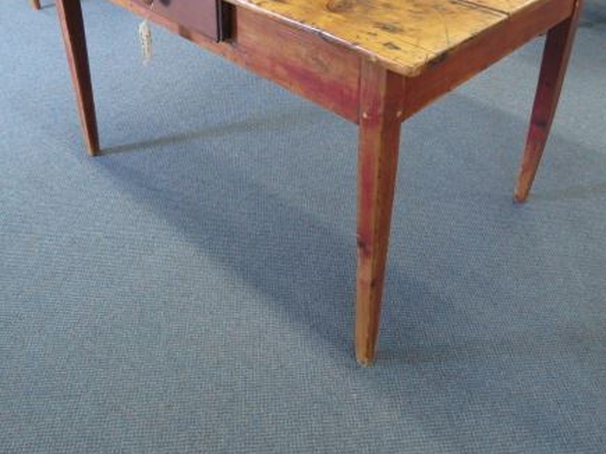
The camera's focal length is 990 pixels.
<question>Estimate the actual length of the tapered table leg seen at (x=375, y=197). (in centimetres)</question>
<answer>69.7 centimetres</answer>
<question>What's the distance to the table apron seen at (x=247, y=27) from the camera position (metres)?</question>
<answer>2.416 metres</answer>
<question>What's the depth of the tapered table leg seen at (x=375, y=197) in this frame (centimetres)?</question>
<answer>235.1 centimetres</answer>
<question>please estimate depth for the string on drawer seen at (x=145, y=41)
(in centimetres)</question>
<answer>288.5 centimetres</answer>
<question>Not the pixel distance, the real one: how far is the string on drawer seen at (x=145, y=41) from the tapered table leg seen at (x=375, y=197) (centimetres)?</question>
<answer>93.7 centimetres</answer>
